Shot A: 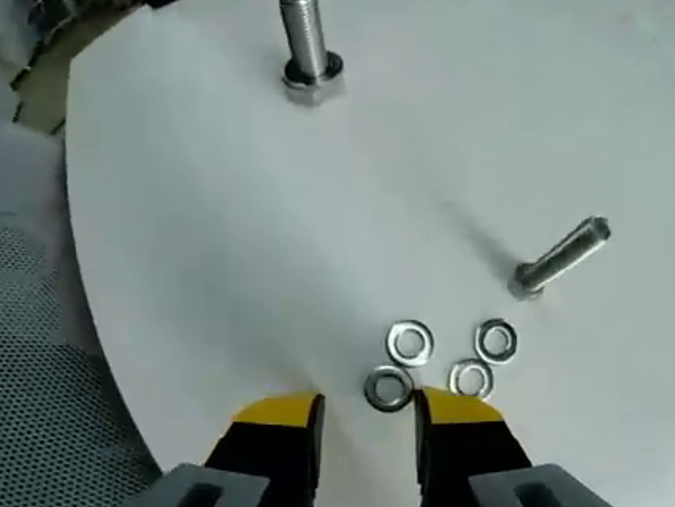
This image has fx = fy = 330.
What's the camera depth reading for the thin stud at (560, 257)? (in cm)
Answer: 9.6 cm
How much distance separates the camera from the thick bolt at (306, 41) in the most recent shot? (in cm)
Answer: 14.6 cm
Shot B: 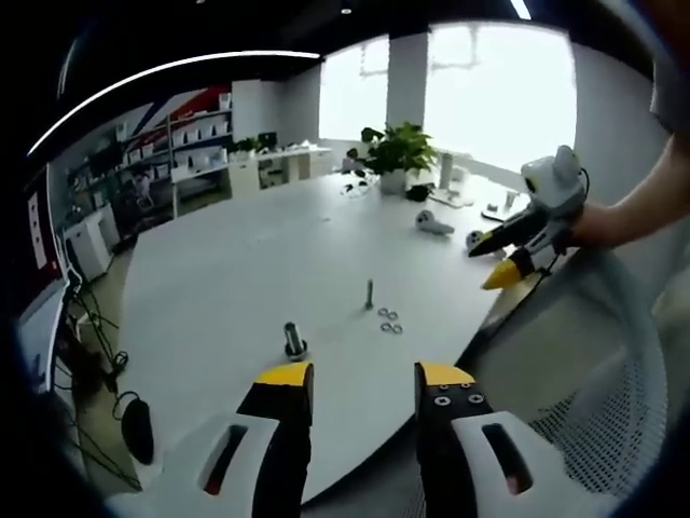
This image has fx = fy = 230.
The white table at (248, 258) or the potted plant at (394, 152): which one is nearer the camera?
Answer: the white table
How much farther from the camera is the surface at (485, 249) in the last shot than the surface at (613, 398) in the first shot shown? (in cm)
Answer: 18.3 cm
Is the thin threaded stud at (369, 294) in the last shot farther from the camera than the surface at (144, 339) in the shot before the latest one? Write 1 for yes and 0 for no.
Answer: 1
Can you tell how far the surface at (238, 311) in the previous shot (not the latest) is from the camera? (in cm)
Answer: 14.1 cm
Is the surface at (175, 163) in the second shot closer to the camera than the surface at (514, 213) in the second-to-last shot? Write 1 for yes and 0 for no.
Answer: 0
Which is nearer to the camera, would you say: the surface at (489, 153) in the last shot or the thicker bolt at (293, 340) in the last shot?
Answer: the thicker bolt at (293, 340) in the last shot
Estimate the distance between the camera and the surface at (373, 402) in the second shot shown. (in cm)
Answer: 26.3 cm
